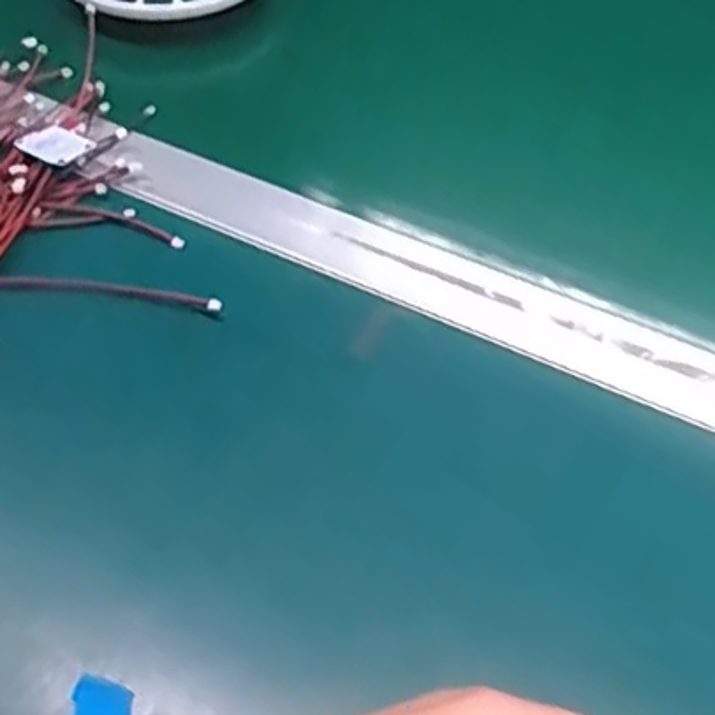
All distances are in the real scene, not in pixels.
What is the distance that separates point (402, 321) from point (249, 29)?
25.1 cm

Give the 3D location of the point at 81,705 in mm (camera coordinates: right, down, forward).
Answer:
(-80, 101, 288)

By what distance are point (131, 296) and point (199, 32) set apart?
0.211 metres

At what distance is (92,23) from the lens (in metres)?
0.560

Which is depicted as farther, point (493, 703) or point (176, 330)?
point (176, 330)

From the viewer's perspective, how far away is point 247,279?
45.7 cm

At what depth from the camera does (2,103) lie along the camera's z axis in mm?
533

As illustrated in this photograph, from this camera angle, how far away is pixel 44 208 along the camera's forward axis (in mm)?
480

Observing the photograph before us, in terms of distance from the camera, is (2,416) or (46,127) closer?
(2,416)

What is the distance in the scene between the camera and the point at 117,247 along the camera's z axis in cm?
46.9

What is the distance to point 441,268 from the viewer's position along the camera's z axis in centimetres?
46.8

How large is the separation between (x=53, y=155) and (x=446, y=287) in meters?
0.206

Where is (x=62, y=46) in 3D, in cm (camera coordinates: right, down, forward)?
(-16.4, -17.3, 56.4)

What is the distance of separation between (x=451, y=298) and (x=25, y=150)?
0.223 meters

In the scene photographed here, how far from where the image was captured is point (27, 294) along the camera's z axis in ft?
1.469

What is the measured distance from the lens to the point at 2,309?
445 millimetres

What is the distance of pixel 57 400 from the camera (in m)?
0.421

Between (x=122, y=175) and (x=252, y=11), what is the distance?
0.546ft

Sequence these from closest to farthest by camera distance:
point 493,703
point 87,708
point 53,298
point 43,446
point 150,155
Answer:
1. point 493,703
2. point 87,708
3. point 43,446
4. point 53,298
5. point 150,155

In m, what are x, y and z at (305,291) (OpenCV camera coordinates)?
(-0.023, -0.030, 0.454)

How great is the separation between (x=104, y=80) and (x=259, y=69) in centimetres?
9.7

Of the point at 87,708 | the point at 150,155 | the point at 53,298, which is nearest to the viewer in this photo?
the point at 87,708

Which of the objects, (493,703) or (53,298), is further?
(53,298)
